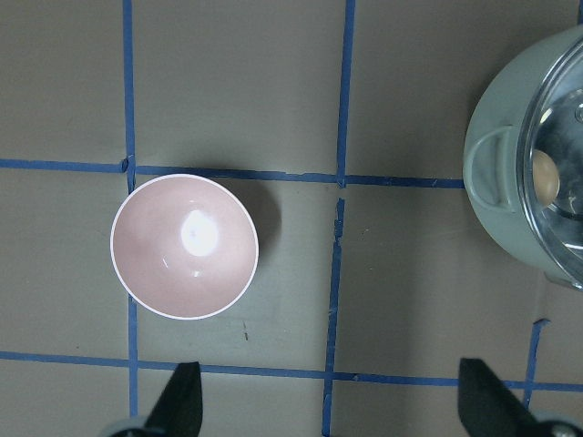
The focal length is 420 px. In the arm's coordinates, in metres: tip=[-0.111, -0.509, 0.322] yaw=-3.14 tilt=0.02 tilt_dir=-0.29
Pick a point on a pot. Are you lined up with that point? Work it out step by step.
Pot: at (523, 152)
Going straight down, the gripper lands at: (313, 239)
Error right in the picture: about 0.166 m
Error up in the picture: about 0.089 m
Picture right, in the arm's axes = (cos(yaw), sin(yaw)) = (cos(-3.14), sin(-3.14)) = (-1.000, -0.002)
Picture up, in the arm's axes = (-sin(yaw), cos(yaw)) = (0.002, -1.000)
Move = error right * picture right + error up * picture up = 0.166 * (-1.000, -0.002) + 0.089 * (0.002, -1.000) = (-0.166, -0.089) m
Target = tip + move = (-0.111, -0.509) + (-0.166, -0.089) = (-0.277, -0.598) m
Distance to move = sqrt((-0.166)^2 + (-0.089)^2) = 0.188 m
Lined up (within 0.02 m)? 0.188 >= 0.02, so no
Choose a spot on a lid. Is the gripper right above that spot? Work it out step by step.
Lid: at (549, 173)
Going straight down, the gripper lands at: (313, 239)
Error right in the picture: about 0.219 m
Error up in the picture: about 0.071 m
Picture right, in the arm's axes = (cos(yaw), sin(yaw)) = (cos(-3.14), sin(-3.14)) = (-1.000, -0.002)
Picture up, in the arm's axes = (-sin(yaw), cos(yaw)) = (0.002, -1.000)
Move = error right * picture right + error up * picture up = 0.219 * (-1.000, -0.002) + 0.071 * (0.002, -1.000) = (-0.219, -0.071) m
Target = tip + move = (-0.111, -0.509) + (-0.219, -0.071) = (-0.330, -0.580) m
Distance to move = sqrt((-0.219)^2 + (-0.071)^2) = 0.230 m
Lined up (within 0.02 m)? 0.230 >= 0.02, so no
